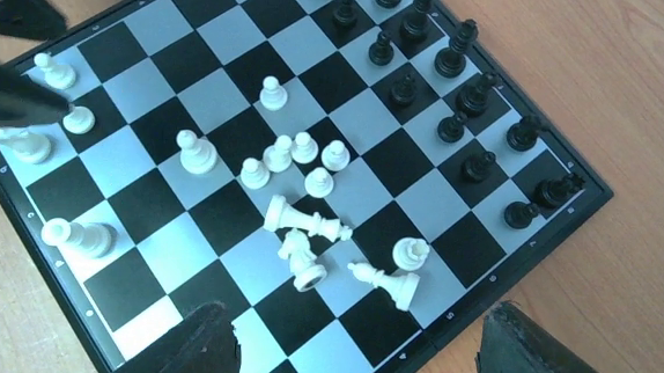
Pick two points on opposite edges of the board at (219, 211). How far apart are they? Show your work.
Actual span ≈ 28.3 cm
Opposite edges: (80, 335), (448, 10)
Span in the image = √((448 - 80)² + (335 - 10)²) = 491 px
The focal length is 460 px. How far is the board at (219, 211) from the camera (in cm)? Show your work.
Distance from the camera = focal length × actual span / span in the image = 460 × 28.3 / 491 = 26.5 cm
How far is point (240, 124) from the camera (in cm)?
26.4
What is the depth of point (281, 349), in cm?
23.1
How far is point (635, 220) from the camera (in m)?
0.281
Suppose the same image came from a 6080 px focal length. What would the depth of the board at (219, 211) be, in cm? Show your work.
Distance from the camera = focal length × actual span / span in the image = 6080 × 28.3 / 491 = 350.4 cm
